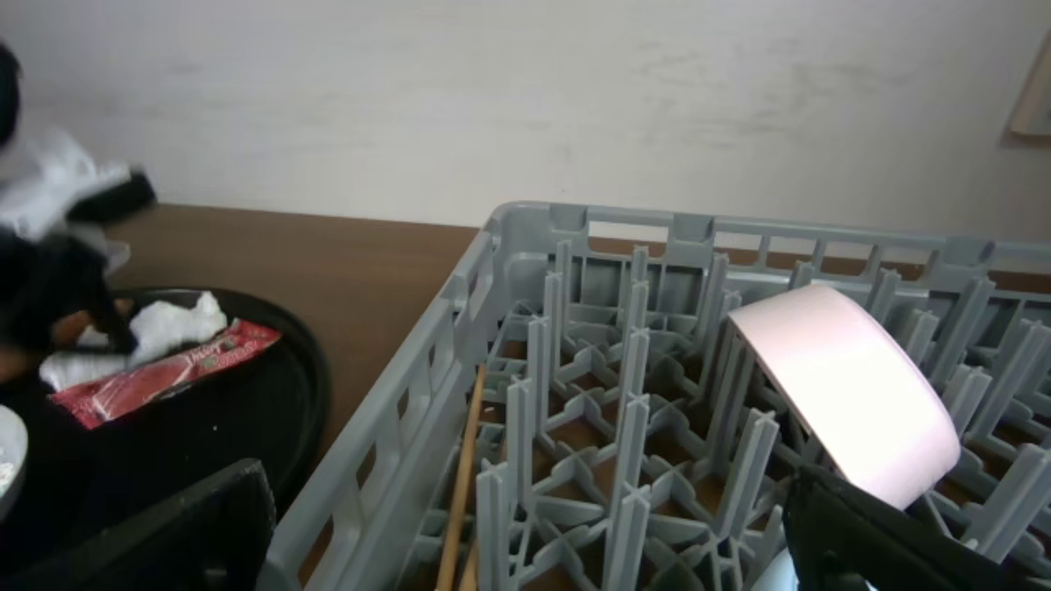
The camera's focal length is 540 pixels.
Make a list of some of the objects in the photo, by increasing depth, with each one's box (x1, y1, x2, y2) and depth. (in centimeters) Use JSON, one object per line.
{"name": "gray plastic dish rack", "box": [258, 204, 1051, 591], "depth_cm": 24.4}
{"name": "wooden chopstick", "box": [435, 363, 486, 591], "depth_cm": 26.0}
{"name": "red wrapper", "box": [51, 318, 281, 428], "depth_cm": 34.6}
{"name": "black round tray", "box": [0, 289, 330, 575], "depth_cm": 36.5}

